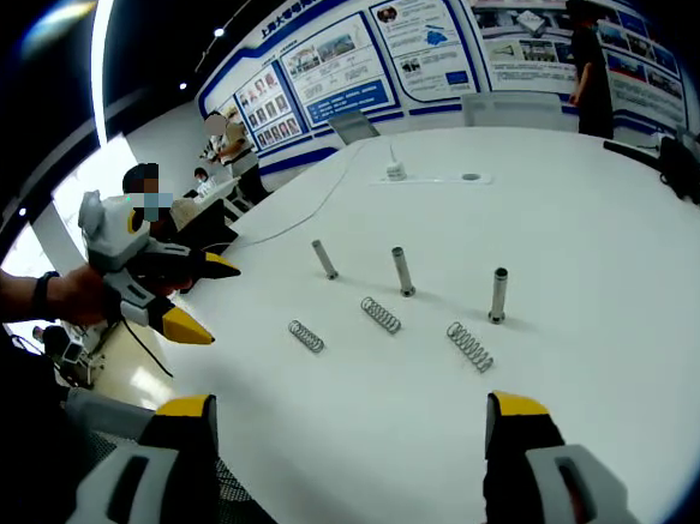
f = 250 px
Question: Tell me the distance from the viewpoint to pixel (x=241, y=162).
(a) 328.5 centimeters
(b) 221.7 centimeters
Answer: (b) 221.7 centimeters

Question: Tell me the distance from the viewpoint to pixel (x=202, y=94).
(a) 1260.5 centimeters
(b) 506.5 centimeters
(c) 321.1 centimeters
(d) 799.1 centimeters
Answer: (c) 321.1 centimeters

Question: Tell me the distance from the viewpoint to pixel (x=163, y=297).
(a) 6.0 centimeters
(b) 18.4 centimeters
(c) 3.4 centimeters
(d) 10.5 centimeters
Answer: (b) 18.4 centimeters

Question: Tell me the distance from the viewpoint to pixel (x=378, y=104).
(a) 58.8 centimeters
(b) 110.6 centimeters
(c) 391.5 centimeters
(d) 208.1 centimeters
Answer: (d) 208.1 centimeters

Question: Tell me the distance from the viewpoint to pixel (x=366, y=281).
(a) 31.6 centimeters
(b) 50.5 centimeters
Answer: (a) 31.6 centimeters

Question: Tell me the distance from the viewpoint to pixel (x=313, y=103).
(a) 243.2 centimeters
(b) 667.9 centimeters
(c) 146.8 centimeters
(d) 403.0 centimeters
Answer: (a) 243.2 centimeters

